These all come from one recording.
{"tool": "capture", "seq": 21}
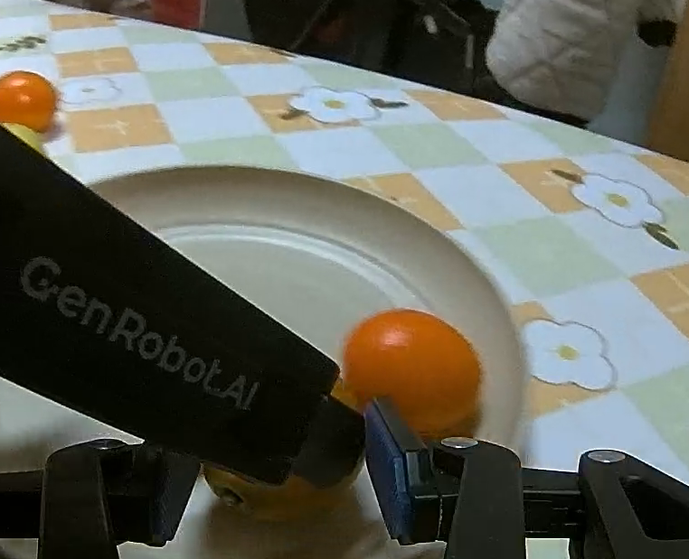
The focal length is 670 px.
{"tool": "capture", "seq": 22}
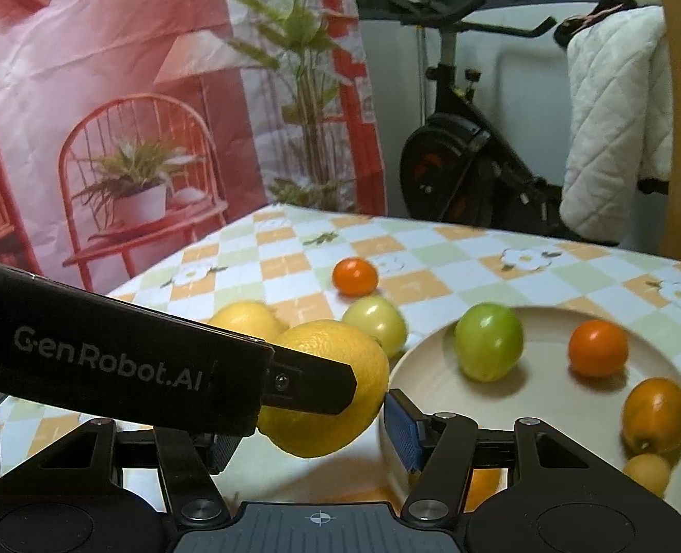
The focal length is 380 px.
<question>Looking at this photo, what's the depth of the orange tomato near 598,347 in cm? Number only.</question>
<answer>19.4</answer>
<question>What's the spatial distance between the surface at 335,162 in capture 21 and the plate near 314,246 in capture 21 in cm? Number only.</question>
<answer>9.1</answer>
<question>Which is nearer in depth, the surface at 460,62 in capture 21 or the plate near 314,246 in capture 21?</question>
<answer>plate near 314,246 in capture 21</answer>
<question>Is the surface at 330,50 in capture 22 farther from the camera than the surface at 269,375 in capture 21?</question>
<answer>yes</answer>
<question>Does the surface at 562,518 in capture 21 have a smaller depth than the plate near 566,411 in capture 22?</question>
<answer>yes</answer>
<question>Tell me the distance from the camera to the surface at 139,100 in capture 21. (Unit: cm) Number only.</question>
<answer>38.3</answer>
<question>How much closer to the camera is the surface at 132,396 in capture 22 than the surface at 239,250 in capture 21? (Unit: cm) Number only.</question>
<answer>20.6</answer>
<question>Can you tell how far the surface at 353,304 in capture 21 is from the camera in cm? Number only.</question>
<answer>24.9</answer>
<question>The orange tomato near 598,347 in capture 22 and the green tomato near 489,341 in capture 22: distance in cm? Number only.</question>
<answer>7.4</answer>
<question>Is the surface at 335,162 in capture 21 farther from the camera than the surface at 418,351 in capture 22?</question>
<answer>yes</answer>
